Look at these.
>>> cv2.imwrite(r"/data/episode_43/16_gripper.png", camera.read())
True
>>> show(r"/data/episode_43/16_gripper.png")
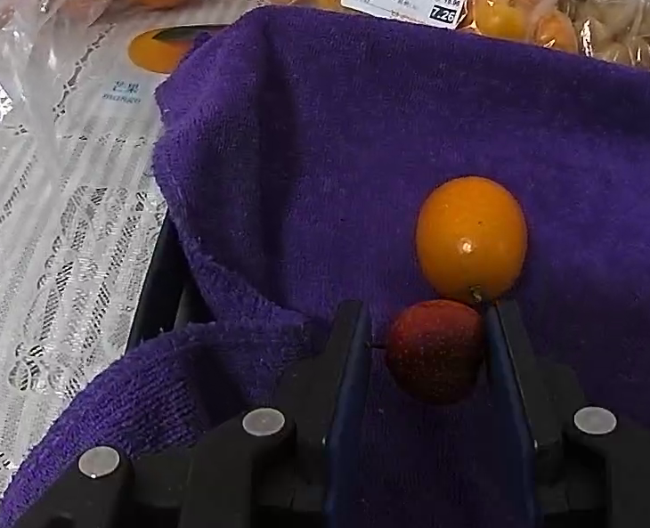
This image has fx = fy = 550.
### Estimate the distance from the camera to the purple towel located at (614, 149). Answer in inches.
Roughly 7.9 in.

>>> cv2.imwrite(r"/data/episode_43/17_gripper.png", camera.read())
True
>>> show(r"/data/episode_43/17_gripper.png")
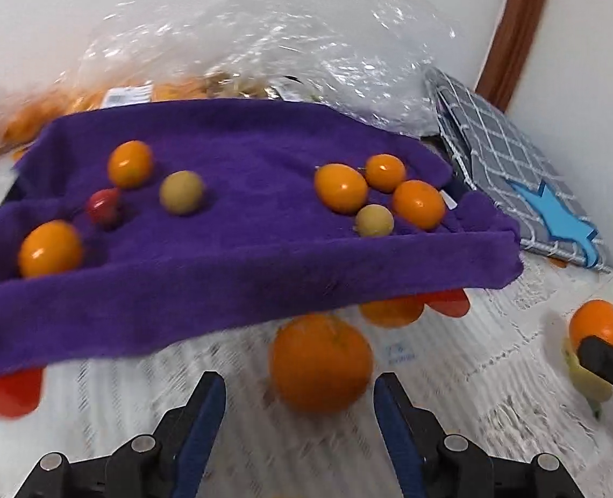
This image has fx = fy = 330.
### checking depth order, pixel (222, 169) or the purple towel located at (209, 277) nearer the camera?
The purple towel located at (209, 277).

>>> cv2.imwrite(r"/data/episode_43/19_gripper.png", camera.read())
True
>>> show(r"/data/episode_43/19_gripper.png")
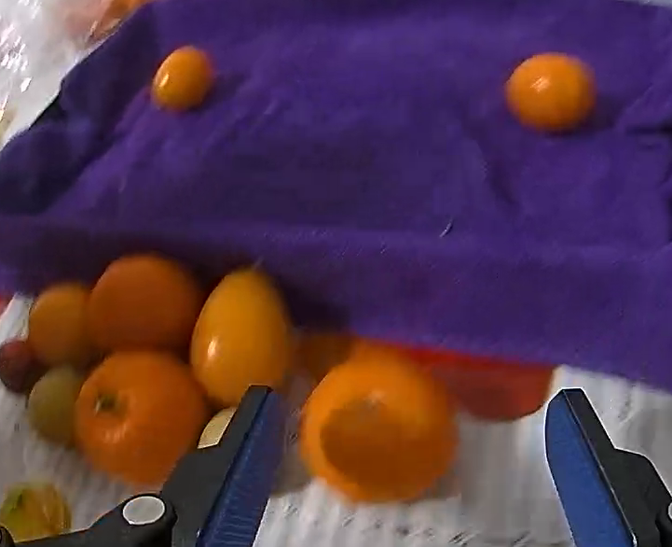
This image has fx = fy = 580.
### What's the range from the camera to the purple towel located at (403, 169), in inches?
Roughly 8.8 in.

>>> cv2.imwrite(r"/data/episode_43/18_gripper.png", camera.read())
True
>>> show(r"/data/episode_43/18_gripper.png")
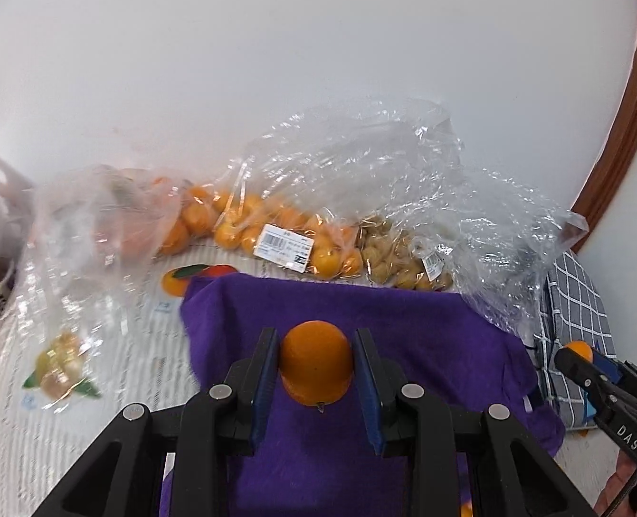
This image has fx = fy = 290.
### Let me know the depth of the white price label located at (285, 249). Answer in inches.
Roughly 12.1 in.

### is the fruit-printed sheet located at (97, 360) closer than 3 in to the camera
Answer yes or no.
No.

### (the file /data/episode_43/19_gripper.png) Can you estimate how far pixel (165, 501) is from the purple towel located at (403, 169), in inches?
Roughly 6.7 in.

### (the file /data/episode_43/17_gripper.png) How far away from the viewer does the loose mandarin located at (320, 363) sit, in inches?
Roughly 4.4 in.

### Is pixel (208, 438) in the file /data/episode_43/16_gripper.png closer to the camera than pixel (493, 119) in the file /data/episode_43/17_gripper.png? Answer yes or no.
Yes.

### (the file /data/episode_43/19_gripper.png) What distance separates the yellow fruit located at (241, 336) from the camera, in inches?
Roughly 6.5 in.

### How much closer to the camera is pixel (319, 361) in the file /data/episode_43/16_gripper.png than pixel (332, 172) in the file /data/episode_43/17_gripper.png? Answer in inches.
4.7 in.

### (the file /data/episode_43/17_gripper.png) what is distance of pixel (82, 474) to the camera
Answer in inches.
Roughly 2.1 in.

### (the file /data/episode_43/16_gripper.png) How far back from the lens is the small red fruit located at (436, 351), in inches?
Roughly 4.5 in.

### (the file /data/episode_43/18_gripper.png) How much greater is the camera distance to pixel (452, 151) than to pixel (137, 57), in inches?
Roughly 4.1 in.

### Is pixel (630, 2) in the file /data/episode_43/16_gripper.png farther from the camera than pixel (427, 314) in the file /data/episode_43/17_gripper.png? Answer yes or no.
Yes.

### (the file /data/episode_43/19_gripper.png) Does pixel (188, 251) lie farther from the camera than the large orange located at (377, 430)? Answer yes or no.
Yes.

